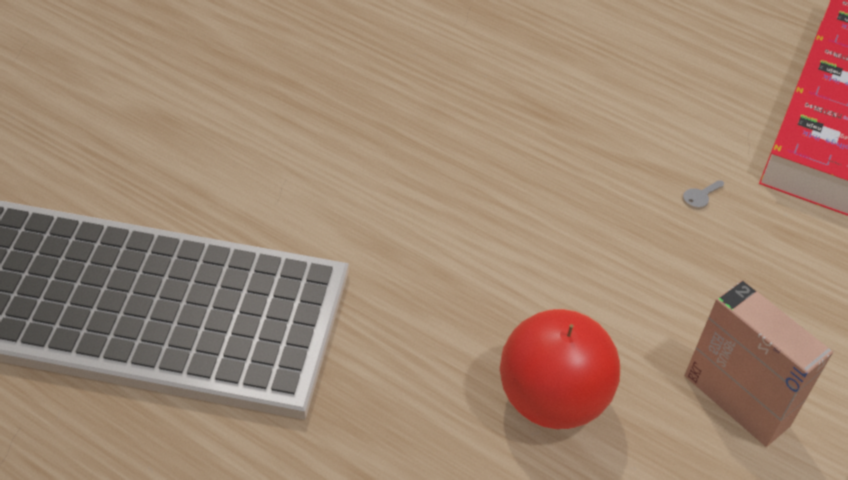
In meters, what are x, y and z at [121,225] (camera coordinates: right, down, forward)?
(-0.222, -0.011, 0.830)

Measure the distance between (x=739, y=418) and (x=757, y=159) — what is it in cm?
26.9

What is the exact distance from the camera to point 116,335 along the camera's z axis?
0.762m

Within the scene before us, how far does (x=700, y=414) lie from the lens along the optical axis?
0.772 meters

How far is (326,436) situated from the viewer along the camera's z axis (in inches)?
29.13

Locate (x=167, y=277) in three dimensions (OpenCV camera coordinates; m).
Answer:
(-0.181, 0.027, 0.801)

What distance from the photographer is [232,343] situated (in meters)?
0.763

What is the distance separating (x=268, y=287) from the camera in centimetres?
79.7

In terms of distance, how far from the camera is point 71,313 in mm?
770

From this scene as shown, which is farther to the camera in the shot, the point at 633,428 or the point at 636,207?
the point at 636,207

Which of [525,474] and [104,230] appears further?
[104,230]

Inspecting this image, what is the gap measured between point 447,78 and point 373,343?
294 mm

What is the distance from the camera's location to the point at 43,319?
2.512 ft

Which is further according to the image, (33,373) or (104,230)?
(104,230)

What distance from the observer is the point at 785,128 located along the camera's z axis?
3.020ft

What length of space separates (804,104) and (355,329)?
43.0 centimetres

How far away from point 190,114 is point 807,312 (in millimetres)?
511
